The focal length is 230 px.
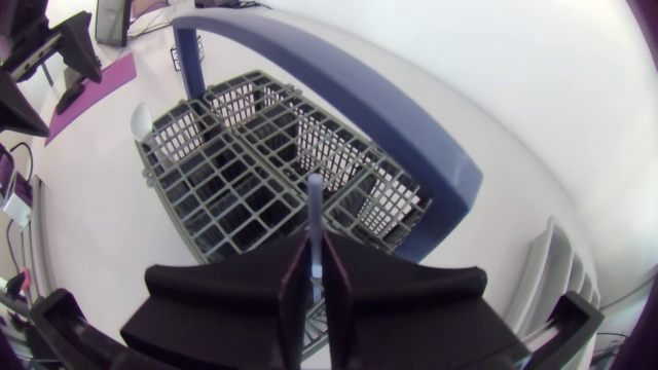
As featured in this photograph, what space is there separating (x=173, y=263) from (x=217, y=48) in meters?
0.520

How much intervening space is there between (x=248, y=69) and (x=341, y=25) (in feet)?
1.188

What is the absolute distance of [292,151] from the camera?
0.175m

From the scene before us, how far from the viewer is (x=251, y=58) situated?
0.471 metres

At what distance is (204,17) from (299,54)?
7.5 centimetres

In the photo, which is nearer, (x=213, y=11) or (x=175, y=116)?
(x=213, y=11)

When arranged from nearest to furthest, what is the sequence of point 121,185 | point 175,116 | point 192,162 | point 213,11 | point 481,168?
point 213,11 → point 192,162 → point 175,116 → point 121,185 → point 481,168

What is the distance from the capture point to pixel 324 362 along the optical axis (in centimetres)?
17.4

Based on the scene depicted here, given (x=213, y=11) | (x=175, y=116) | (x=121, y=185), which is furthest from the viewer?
(x=121, y=185)

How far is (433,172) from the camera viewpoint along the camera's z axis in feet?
0.179

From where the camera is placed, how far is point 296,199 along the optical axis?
142mm

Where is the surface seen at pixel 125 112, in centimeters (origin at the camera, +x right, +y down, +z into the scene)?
(-39.7, -12.5, 34.5)

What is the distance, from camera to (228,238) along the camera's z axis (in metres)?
0.117

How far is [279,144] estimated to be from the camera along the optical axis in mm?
178

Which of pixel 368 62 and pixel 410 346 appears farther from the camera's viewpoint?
pixel 368 62

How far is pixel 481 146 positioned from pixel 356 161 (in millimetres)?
365

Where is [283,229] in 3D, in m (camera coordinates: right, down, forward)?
(-0.021, 0.032, 0.130)

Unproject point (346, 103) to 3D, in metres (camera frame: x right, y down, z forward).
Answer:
(0.008, -0.020, 0.063)

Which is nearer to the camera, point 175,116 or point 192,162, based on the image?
point 192,162

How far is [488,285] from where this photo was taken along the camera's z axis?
8.89 inches

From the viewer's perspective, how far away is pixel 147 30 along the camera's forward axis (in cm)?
64.4

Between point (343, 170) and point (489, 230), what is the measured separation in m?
0.275

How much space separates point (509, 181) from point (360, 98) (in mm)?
449
